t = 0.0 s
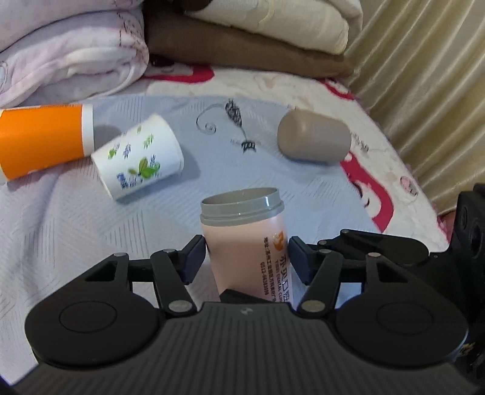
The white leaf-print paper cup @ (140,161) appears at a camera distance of 18.8 centimeters.
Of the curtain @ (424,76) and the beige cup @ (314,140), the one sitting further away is the curtain.
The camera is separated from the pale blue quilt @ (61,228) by 16.6 centimeters.
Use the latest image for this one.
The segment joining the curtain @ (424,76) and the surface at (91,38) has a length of 110.4 centimeters.
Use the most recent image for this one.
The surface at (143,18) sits 35.7 centimeters from the camera.
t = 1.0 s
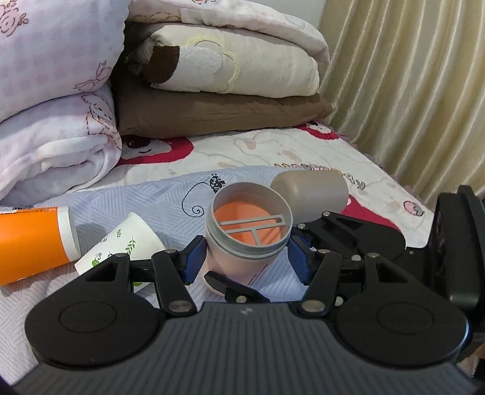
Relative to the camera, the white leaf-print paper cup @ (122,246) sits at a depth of 16.7 centimeters.
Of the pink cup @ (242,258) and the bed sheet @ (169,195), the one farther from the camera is the bed sheet.
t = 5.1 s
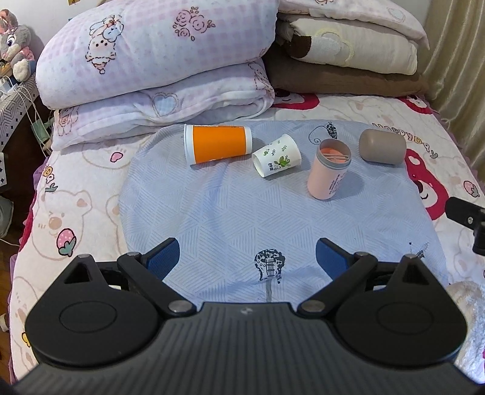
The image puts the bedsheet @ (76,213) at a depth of 42.3 centimeters.
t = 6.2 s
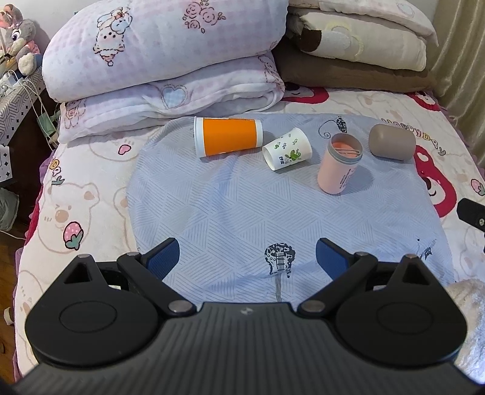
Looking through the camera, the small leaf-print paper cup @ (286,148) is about 41.3 centimeters away.
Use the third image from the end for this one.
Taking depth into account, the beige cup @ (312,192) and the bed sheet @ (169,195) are 19.9 centimeters apart.
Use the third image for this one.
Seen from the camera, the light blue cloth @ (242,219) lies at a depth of 40.5 centimeters.
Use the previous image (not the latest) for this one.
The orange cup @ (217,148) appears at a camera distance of 44.1 centimeters.
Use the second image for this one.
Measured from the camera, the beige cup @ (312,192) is 29.4 centimeters away.
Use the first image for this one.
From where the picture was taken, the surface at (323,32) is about 47.0 centimeters away.
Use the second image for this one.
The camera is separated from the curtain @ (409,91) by 68.7 centimeters.
